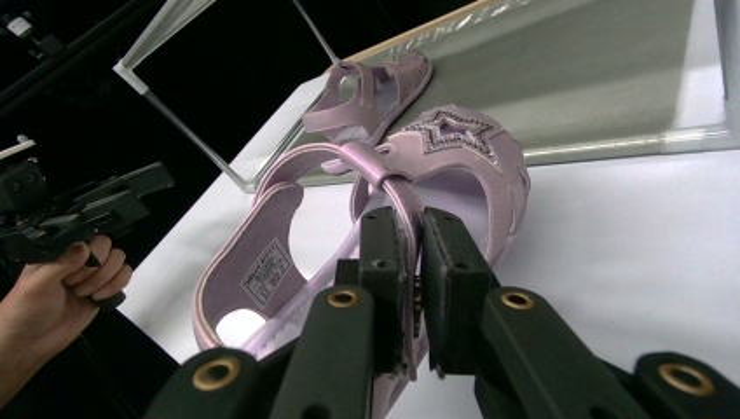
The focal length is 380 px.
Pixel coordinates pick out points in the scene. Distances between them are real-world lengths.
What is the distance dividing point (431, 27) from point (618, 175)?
1.350ft

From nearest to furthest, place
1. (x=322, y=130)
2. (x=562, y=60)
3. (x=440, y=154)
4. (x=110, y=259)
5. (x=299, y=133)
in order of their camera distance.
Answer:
(x=440, y=154)
(x=562, y=60)
(x=322, y=130)
(x=110, y=259)
(x=299, y=133)

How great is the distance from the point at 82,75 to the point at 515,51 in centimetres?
115.8

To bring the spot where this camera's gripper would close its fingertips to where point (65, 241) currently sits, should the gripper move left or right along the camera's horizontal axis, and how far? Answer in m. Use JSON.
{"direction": "left", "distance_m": 0.247}

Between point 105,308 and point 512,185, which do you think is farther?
point 105,308

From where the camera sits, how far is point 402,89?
1.243ft

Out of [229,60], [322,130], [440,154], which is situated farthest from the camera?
[229,60]

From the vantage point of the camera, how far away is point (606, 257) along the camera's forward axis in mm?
171

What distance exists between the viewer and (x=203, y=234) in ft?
1.660

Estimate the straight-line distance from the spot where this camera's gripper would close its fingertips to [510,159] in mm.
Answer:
72

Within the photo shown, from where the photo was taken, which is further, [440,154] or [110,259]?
[110,259]

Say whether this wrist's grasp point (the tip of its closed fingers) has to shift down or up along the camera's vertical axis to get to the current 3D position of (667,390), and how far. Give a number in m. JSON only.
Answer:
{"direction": "down", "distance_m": 0.017}

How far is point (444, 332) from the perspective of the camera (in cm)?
7.4

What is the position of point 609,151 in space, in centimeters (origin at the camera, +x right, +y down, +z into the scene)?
(13.0, -3.1, 20.3)

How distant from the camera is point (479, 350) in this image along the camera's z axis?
72 mm

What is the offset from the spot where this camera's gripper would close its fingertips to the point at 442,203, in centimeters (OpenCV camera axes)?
(2.6, -0.9, 6.9)

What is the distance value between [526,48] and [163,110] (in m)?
0.390

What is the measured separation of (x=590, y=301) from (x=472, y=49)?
0.309 metres

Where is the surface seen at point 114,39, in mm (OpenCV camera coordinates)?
(-714, -475, 1052)

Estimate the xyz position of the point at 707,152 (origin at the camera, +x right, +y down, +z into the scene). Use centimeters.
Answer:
(15.8, -2.6, 17.6)

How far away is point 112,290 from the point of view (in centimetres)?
38.2

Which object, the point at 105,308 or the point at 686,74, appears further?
the point at 105,308

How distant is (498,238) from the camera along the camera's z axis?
5.17 inches

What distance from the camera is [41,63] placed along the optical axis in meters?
0.970

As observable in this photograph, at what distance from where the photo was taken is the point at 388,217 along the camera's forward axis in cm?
9.0

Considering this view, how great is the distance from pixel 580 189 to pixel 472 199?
7.3 cm

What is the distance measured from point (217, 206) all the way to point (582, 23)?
483mm
